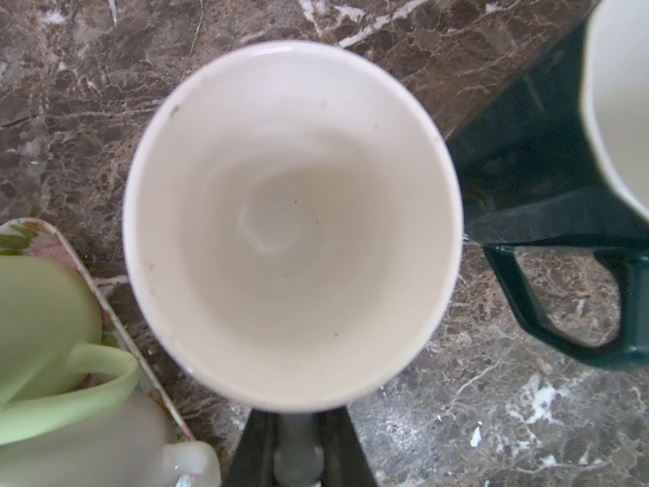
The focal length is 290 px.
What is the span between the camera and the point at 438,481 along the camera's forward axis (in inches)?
7.44

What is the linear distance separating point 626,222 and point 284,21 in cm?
19.9

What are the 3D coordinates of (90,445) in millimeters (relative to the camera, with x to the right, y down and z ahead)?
(-97, 78, 114)

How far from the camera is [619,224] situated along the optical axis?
0.090 metres

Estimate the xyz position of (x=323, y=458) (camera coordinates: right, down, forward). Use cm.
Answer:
(-0.1, 4.4, 6.5)

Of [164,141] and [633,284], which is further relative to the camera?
[633,284]

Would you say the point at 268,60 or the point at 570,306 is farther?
the point at 570,306

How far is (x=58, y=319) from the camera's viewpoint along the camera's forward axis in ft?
0.435

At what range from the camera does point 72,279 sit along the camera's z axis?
0.154m

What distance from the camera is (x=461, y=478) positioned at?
191mm

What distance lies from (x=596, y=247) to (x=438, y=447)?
146 mm

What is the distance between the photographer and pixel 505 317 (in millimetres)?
198

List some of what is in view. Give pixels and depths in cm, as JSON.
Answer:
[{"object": "dark green mug", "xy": [538, 166], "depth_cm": 10.1}]

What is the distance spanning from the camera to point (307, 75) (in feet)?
0.240

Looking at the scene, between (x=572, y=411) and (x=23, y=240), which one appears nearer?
(x=23, y=240)

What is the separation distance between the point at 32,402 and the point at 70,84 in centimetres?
17.3

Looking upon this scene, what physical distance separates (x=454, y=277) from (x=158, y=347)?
0.560ft

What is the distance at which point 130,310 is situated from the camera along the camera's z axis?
0.556ft
